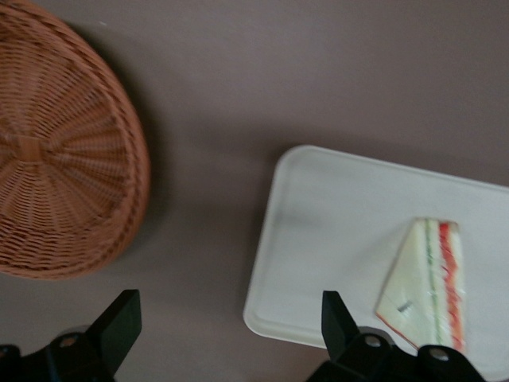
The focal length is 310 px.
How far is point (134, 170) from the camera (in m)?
0.298
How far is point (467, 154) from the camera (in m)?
0.328
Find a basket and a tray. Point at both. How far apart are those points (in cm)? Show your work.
Basket: pixel (75, 171), depth ≈ 35.0 cm
Tray: pixel (342, 210), depth ≈ 35.6 cm
Difference across the image ≈ 30.9 cm
Depth difference = 35.6 − 35.0 = 0.6 cm
Total distance = √(difference across the image² + depth difference²) = √(30.9² + 0.6²) = 30.9 cm
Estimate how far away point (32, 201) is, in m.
0.367
